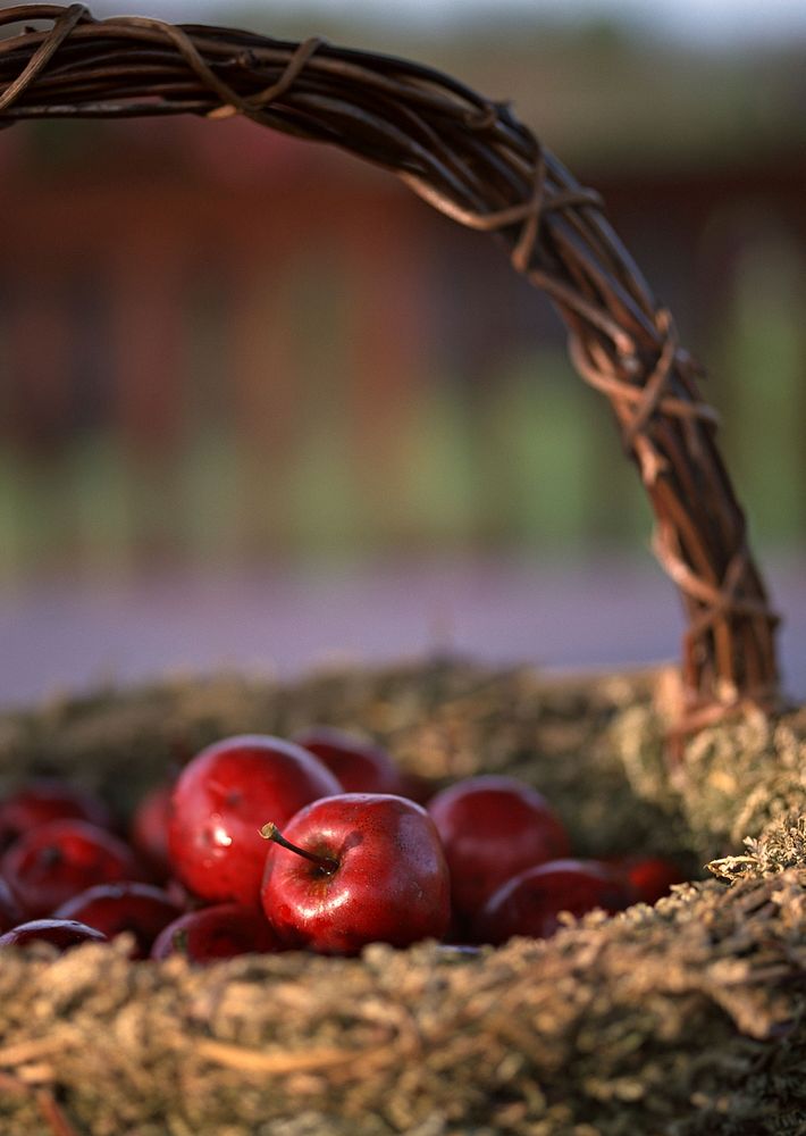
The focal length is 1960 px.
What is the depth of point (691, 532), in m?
0.553
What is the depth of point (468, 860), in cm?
57.3
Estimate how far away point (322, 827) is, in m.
0.490
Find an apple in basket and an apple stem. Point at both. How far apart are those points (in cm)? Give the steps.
Apple in basket: at (355, 875), depth ≈ 47.6 cm
Apple stem: at (293, 848), depth ≈ 47.5 cm
Difference in the image plane ≈ 1.7 cm
Depth difference = 47.6 − 47.5 = 0.1 cm
Total distance = √(difference in the image plane² + depth difference²) = √(1.7² + 0.1²) = 1.7 cm
